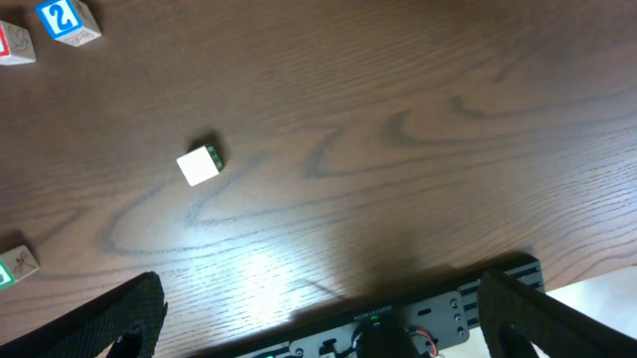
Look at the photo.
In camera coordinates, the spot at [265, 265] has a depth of 0.363 m.
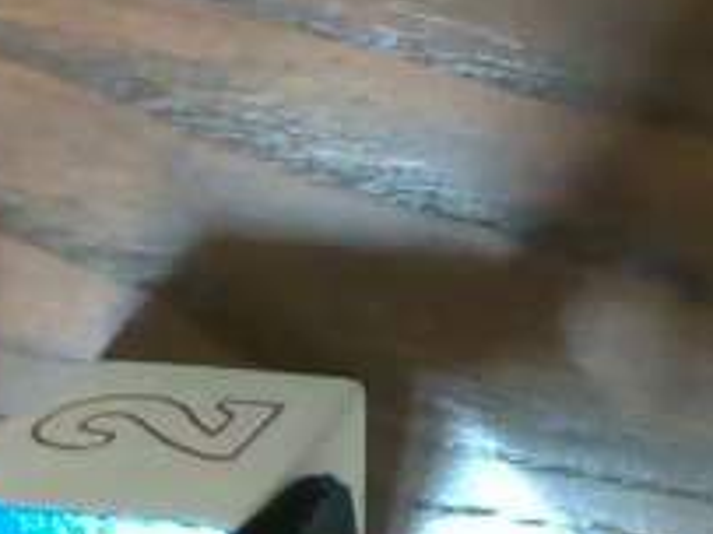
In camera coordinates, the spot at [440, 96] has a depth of 0.108 m.
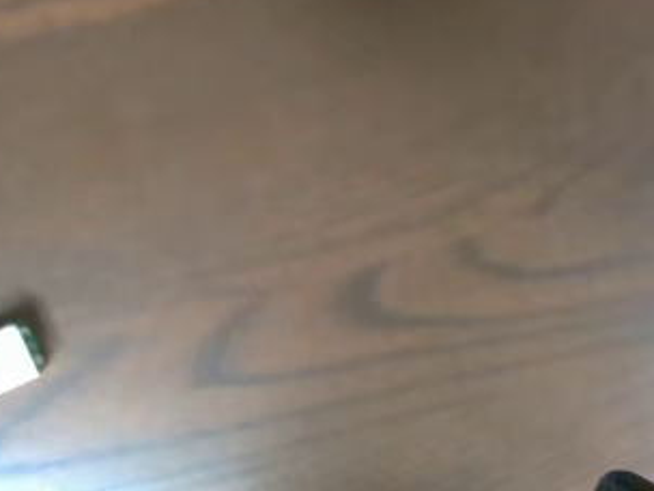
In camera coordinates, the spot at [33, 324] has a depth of 0.379 m.
